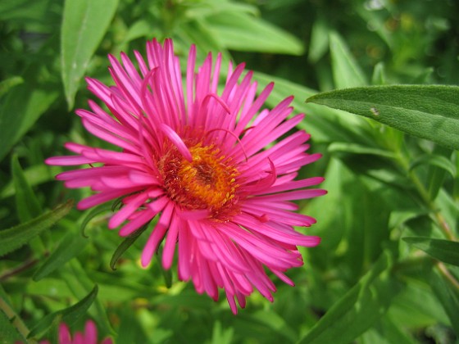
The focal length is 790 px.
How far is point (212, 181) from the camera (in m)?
0.126
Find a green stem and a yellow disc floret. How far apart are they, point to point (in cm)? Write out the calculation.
Green stem: pixel (425, 197), depth ≈ 13.3 cm
Yellow disc floret: pixel (200, 178), depth ≈ 12.6 cm
Offset in the image plane ≈ 3.8 cm
Depth offset = 13.3 - 12.6 = 0.7 cm
Straight-line distance = sqrt(offset in the image plane^2 + depth offset^2) = sqrt(3.8^2 + 0.7^2) = 3.9 cm
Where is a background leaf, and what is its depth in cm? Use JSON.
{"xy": [252, 34], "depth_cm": 16.8}
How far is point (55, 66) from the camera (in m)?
0.141
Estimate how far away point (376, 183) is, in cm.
13.8
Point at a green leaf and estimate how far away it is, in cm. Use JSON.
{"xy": [315, 113], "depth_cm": 13.7}
